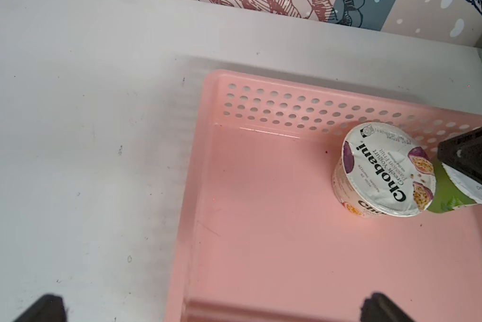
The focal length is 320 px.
how far the pink basket seen at (257,102) from gripper fingers
Report lengths in cm. Roughly is fine. -> 26
What is the distance that the fingertips are from the wide Chobani cup seen at (385,177), in cm? Roughly is fine. -> 27
With 50 cm more along my pointing direction, would I still be short of the small green cup seen at (447,197)? (yes/no) -> no
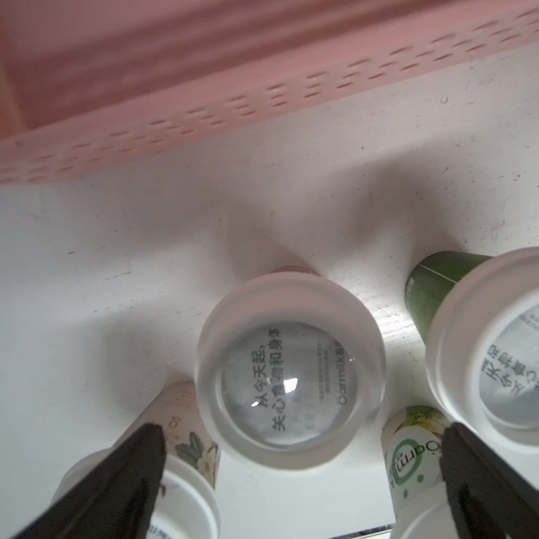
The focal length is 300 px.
how far the green-sided cup seen at (530,344) from gripper fingers
Report lengths in cm. Roughly is fine. -> 8
